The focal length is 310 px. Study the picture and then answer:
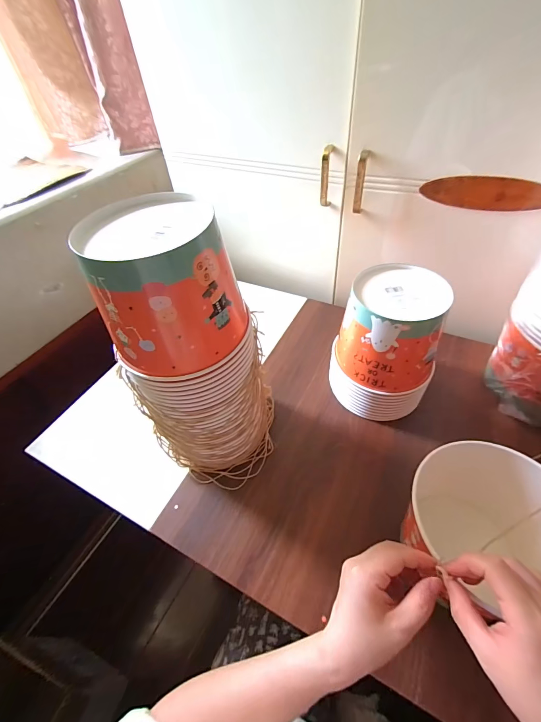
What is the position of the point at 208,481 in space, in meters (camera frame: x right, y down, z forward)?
(-0.096, 0.187, 0.488)

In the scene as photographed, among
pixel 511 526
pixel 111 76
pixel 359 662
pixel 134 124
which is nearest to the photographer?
pixel 359 662

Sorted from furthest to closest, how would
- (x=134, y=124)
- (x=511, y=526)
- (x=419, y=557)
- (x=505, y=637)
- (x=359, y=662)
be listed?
1. (x=134, y=124)
2. (x=511, y=526)
3. (x=419, y=557)
4. (x=359, y=662)
5. (x=505, y=637)

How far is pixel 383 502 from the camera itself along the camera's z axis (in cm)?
45.7

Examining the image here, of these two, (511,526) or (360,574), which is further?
(511,526)

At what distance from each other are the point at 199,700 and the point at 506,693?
25.0 centimetres

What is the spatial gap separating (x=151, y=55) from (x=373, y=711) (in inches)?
51.11

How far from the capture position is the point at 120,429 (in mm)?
725

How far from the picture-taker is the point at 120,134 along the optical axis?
90.6 cm

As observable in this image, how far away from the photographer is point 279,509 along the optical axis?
1.488 feet

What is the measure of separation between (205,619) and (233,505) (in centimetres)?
94.4

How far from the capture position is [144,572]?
1104mm

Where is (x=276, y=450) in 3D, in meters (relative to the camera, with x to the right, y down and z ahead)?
(0.009, 0.146, 0.512)

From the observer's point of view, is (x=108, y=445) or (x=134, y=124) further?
(x=134, y=124)

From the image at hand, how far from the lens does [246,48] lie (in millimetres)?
726

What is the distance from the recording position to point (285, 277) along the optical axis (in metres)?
0.964

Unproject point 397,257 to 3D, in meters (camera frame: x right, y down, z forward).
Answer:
(0.265, -0.214, 0.655)

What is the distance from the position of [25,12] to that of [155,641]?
6.031ft

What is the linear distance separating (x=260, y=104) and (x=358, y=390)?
754 millimetres

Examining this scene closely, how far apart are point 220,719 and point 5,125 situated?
1558 millimetres

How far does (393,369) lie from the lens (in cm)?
45.1

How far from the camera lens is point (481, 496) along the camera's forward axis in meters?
0.406
